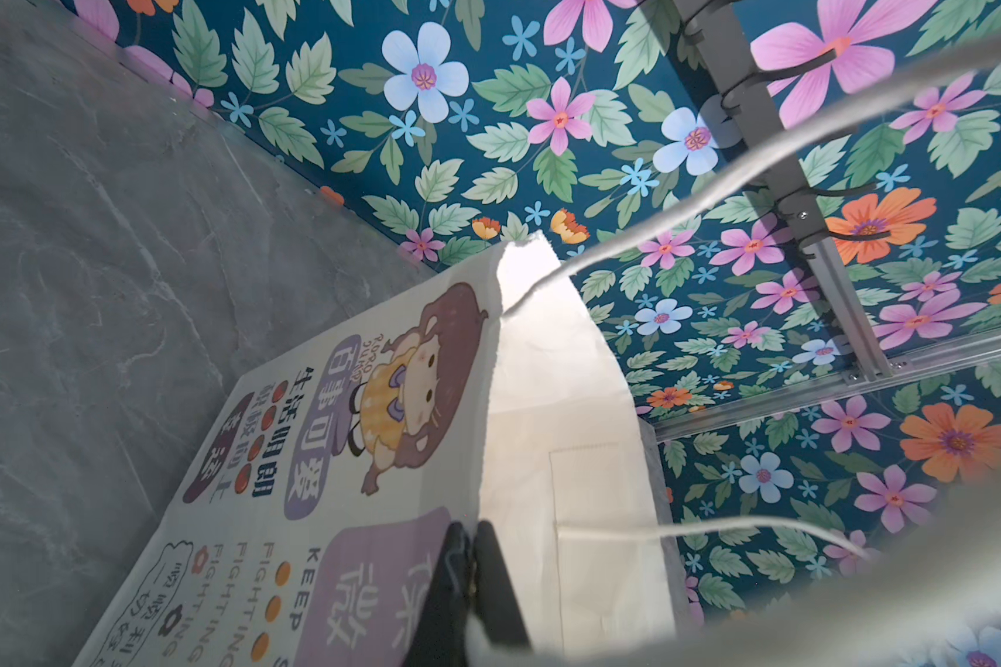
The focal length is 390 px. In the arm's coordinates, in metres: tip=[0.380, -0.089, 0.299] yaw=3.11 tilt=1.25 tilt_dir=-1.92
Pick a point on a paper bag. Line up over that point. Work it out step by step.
Paper bag: pixel (444, 412)
Going straight down, the gripper lands at: (390, 563)
Error right in the image ≈ 0.003 m
Error up in the image ≈ 0.039 m
Image right, in the arm's axes = (cos(yaw), sin(yaw)) = (cos(3.11), sin(3.11)) = (-1.000, 0.032)
Image up, in the arm's axes = (-sin(yaw), cos(yaw)) = (-0.032, -1.000)
Move = error right × image right + error up × image up = 0.003 × (-1.000, 0.032) + 0.039 × (-0.032, -1.000) = (-0.004, -0.039) m
Target = tip + move = (0.380, -0.089) + (-0.004, -0.039) = (0.376, -0.128) m
Distance to move = √((-0.004)² + (-0.039)²) = 0.039 m
Lined up before moving (within 0.02 m)? 0.039 ≥ 0.02, so no
